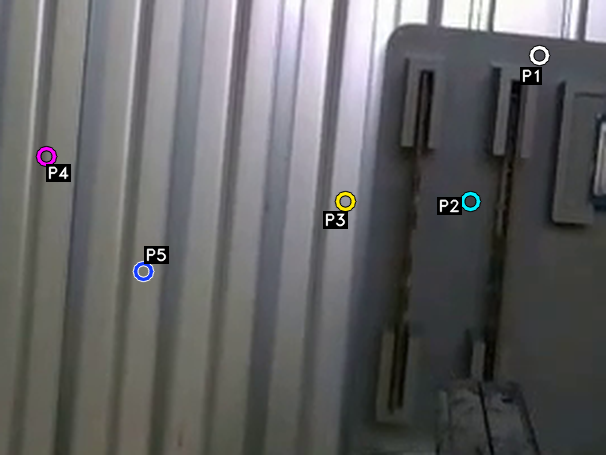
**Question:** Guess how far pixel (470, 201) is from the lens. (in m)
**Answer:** 0.363 meters

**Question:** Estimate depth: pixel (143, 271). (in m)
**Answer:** 0.385 meters

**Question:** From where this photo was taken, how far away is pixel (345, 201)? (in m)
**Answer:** 0.374 meters

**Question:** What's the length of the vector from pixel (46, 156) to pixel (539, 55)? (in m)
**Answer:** 0.208 meters

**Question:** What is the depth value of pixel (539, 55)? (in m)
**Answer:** 0.353 meters

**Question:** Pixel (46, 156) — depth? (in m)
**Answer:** 0.381 meters

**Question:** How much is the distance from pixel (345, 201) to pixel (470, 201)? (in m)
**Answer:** 0.052 meters

